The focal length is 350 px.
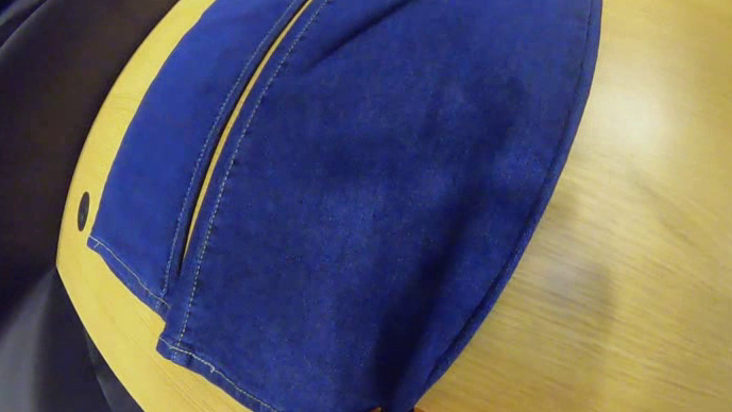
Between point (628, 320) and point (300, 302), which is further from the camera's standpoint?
point (300, 302)

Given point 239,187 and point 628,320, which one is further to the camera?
point 239,187

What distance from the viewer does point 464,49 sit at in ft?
0.484

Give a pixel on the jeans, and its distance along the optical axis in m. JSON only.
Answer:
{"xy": [373, 149], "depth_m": 0.154}

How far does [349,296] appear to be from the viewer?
0.472 feet

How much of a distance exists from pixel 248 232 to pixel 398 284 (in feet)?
0.287

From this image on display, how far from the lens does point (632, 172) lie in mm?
109

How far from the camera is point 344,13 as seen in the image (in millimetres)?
185

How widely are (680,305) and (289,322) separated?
0.178m

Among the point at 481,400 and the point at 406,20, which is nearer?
the point at 481,400

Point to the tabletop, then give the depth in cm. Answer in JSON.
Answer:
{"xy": [659, 223], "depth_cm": 9.9}

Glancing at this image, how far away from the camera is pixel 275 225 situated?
0.167 metres

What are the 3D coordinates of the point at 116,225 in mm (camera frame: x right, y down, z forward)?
(-216, 7, 236)

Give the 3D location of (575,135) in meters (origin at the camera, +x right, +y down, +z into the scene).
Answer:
(0.086, -0.038, 0.122)

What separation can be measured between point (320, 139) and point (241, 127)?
0.062 m

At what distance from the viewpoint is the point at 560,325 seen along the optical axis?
109 millimetres

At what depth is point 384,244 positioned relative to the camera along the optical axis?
5.63 inches

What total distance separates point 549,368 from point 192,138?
0.257 metres

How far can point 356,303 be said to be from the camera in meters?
0.142
